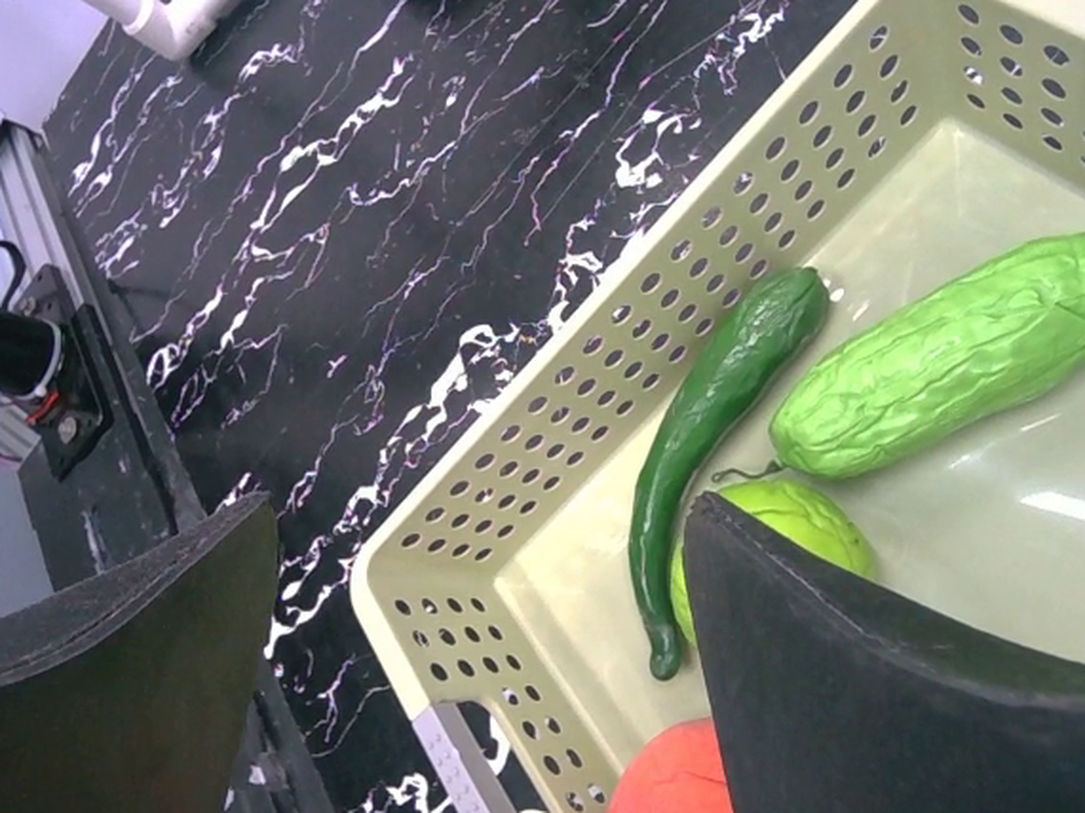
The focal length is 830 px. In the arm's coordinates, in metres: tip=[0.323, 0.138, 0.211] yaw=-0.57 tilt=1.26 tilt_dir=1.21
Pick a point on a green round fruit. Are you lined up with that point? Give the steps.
Green round fruit: at (787, 506)
Where the gripper would land if lowered straight down: (774, 588)
Gap right in the image ≈ 0.022 m
Gap up in the image ≈ 0.020 m
Image right, in the arm's axes = (cos(yaw), sin(yaw)) = (cos(-0.57), sin(-0.57)) = (0.842, -0.540)
Image up, in the arm's axes = (-sin(yaw), cos(yaw)) = (0.540, 0.842)
Move = gap right · image right + gap up · image up = 0.022 · (0.842, -0.540) + 0.020 · (0.540, 0.842) = (0.029, 0.005) m
Target = tip + move = (0.323, 0.138) + (0.029, 0.005) = (0.352, 0.143) m
Distance to move = √(0.029² + 0.005²) = 0.029 m
Lined up (within 0.02 m)? 0.029 ≥ 0.02, so no
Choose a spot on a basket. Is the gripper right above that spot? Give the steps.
Basket: at (939, 147)
Where the gripper would land if lowered straight down: (774, 588)
Gap right in the image ≈ 0.083 m
Gap up in the image ≈ 0.156 m
Image right, in the arm's axes = (cos(yaw), sin(yaw)) = (cos(-0.57), sin(-0.57)) = (0.842, -0.540)
Image up, in the arm's axes = (-sin(yaw), cos(yaw)) = (0.540, 0.842)
Move = gap right · image right + gap up · image up = 0.083 · (0.842, -0.540) + 0.156 · (0.540, 0.842) = (0.154, 0.087) m
Target = tip + move = (0.323, 0.138) + (0.154, 0.087) = (0.477, 0.225) m
Distance to move = √(0.154² + 0.087²) = 0.177 m
Lined up (within 0.02 m)? 0.177 ≥ 0.02, so no
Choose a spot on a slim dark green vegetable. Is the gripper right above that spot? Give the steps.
Slim dark green vegetable: at (776, 318)
Where the gripper would land if lowered straight down: (774, 588)
Gap right in the image ≈ 0.020 m
Gap up in the image ≈ 0.093 m
Image right, in the arm's axes = (cos(yaw), sin(yaw)) = (cos(-0.57), sin(-0.57)) = (0.842, -0.540)
Image up, in the arm's axes = (-sin(yaw), cos(yaw)) = (0.540, 0.842)
Move = gap right · image right + gap up · image up = 0.020 · (0.842, -0.540) + 0.093 · (0.540, 0.842) = (0.067, 0.068) m
Target = tip + move = (0.323, 0.138) + (0.067, 0.068) = (0.390, 0.206) m
Distance to move = √(0.067² + 0.068²) = 0.095 m
Lined up (within 0.02 m)? 0.095 ≥ 0.02, so no
